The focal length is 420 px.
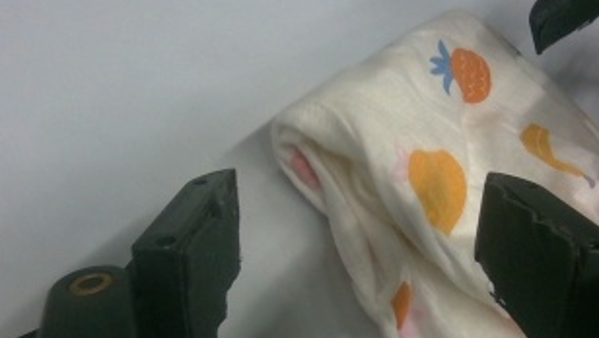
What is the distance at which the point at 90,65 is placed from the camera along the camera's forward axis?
0.155m

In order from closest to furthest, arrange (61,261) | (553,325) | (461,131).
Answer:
(553,325) → (61,261) → (461,131)

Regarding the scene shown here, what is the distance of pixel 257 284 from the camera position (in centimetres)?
13.1

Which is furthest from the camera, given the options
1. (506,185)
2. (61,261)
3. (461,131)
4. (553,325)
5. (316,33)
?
(316,33)

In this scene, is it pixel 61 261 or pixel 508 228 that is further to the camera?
pixel 61 261

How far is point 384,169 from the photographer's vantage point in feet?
0.405

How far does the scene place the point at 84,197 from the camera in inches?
5.17

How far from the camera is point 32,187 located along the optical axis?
12.9 centimetres

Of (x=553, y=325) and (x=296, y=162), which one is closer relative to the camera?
(x=553, y=325)

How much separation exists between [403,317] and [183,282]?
8.1 cm

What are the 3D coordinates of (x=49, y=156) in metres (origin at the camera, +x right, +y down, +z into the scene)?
(-0.077, -0.004, 0.135)

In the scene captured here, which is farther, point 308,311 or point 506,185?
point 308,311

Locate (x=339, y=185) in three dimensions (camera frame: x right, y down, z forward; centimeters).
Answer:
(1.3, 0.5, 13.4)

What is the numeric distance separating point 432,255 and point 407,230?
0.035ft

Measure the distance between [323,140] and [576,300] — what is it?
82mm

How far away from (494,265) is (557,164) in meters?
0.094

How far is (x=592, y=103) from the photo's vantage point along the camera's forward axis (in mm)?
228

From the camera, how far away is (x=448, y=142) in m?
0.143

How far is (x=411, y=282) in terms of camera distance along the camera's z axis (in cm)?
12.8

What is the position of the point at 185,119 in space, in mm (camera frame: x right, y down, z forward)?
(-40, -17, 154)

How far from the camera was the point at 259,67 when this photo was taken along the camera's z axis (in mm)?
175

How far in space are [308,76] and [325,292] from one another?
90 mm

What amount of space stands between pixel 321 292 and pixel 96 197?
0.250 ft
